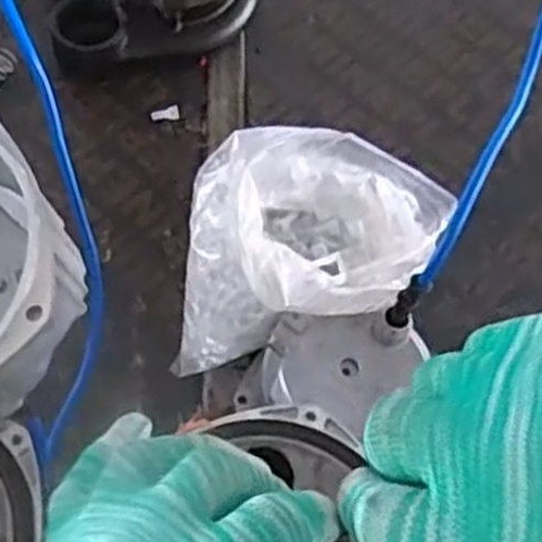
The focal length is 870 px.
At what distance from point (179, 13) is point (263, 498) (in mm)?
620

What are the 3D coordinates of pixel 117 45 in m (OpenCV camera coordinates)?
(-0.141, -0.207, 0.786)

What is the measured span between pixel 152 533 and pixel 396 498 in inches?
2.93

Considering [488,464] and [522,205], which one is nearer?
[488,464]

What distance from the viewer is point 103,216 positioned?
0.73 meters

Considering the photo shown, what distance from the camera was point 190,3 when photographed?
0.80m

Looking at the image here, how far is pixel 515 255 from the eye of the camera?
2.488ft

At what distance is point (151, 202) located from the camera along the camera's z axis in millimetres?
752

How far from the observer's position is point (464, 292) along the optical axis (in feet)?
2.41

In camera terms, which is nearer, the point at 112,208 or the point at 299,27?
the point at 112,208

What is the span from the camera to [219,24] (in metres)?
0.82

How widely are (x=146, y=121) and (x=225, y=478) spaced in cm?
56.2

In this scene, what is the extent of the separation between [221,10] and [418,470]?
0.64 m

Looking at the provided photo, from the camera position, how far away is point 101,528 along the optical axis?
27.8cm

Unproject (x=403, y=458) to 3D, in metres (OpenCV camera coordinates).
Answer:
(0.039, 0.056, 0.266)

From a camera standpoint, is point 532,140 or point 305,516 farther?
point 532,140

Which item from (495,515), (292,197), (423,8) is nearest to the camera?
(495,515)

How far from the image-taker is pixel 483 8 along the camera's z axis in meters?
0.92

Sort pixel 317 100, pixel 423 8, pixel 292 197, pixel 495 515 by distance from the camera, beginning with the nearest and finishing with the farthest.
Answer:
1. pixel 495 515
2. pixel 292 197
3. pixel 317 100
4. pixel 423 8

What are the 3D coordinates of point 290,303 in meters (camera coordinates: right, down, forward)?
(0.012, 0.020, 0.546)

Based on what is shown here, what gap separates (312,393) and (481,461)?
1.159 ft

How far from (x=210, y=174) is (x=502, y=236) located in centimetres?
26.6

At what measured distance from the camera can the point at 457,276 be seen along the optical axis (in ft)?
2.42
